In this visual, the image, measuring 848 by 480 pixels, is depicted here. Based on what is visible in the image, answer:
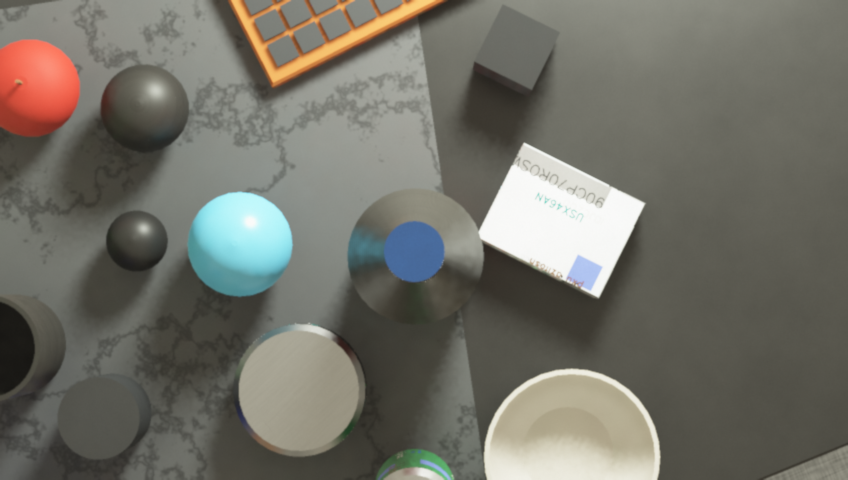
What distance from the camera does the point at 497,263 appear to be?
119.1 centimetres

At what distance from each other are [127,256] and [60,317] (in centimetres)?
7.4

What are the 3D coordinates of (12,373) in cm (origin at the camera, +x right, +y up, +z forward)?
(-27.0, -8.8, 118.3)

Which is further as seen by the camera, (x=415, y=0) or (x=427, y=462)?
(x=415, y=0)

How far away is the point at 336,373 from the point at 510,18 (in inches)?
9.98

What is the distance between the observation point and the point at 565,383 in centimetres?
116.9

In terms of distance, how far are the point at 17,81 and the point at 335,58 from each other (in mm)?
208

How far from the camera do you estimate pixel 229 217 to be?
112.8 centimetres

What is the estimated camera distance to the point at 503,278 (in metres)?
1.191

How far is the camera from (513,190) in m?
1.164

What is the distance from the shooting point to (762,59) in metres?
1.195

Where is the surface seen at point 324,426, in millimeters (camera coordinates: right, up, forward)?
(-64, -119, 1151)

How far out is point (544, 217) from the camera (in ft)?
3.816

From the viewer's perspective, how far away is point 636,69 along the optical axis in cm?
119.5

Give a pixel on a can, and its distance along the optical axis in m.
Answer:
(299,389), 1.152 m

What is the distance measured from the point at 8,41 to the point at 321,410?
12.69 inches

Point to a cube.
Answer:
(515, 50)

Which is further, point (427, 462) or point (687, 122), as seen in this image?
point (687, 122)
